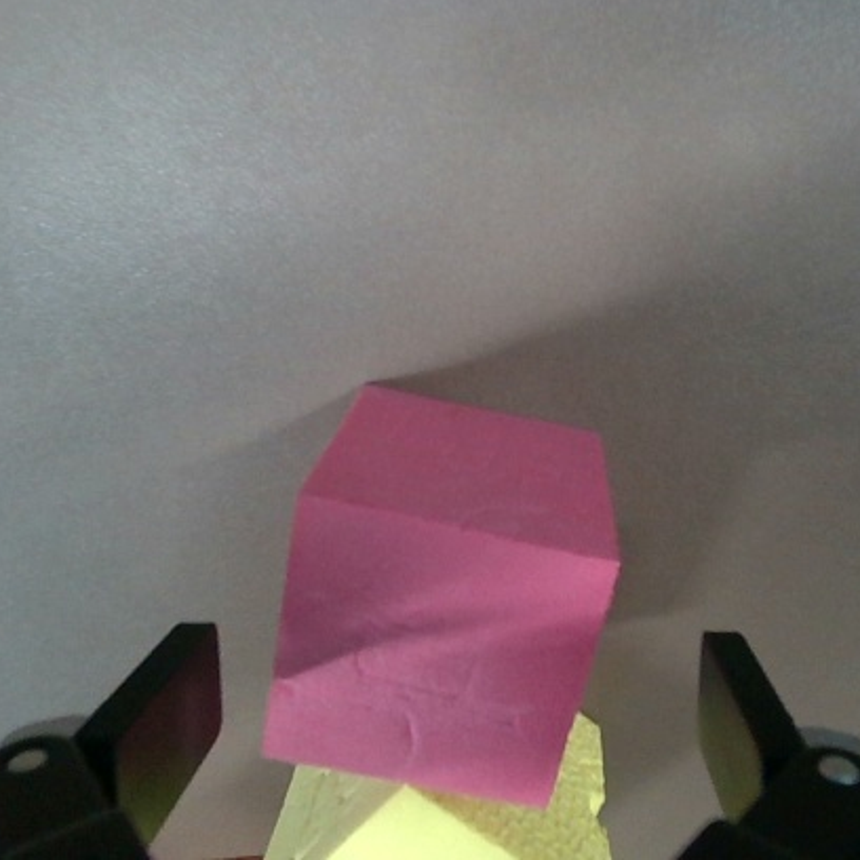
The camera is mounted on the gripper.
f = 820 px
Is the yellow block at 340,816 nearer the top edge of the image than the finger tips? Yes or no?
No
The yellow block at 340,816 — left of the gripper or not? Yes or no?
Yes
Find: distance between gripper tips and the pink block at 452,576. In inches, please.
1.1 inches
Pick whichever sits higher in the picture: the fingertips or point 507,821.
The fingertips
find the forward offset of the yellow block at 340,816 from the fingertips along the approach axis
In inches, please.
0.5 inches
